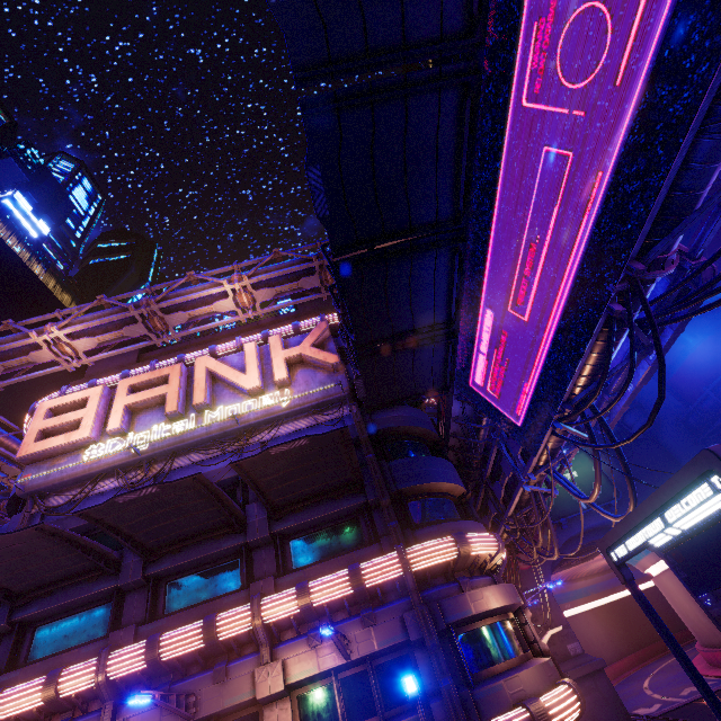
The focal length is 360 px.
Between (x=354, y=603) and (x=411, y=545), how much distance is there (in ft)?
9.00

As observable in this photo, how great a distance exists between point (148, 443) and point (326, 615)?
34.5ft

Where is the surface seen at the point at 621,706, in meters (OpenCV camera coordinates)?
(17.70, 23.51, 24.47)

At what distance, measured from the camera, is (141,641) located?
470 inches

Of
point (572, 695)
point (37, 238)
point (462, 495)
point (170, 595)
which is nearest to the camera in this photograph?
point (572, 695)

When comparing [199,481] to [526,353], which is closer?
[526,353]

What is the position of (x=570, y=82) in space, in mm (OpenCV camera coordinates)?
(3920, -5182, 6727)

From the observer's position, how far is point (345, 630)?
1195 centimetres

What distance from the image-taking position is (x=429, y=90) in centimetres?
869

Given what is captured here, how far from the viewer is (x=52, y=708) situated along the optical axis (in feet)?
37.0

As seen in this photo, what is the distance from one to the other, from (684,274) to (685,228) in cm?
191

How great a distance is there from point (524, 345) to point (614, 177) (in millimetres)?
5263

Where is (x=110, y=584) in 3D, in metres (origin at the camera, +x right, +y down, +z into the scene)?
(-9.61, 8.62, 13.89)

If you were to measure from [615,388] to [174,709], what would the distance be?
1626 cm

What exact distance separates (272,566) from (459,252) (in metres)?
13.4

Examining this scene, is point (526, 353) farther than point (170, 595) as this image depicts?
No

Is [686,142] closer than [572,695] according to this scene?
Yes

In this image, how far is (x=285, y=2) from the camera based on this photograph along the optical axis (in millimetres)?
6988

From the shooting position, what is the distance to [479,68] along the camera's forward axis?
27.5 feet

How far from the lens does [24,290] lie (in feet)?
210

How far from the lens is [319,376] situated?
59.7ft

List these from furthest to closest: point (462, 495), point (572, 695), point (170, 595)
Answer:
point (462, 495)
point (170, 595)
point (572, 695)

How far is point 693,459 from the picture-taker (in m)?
6.18
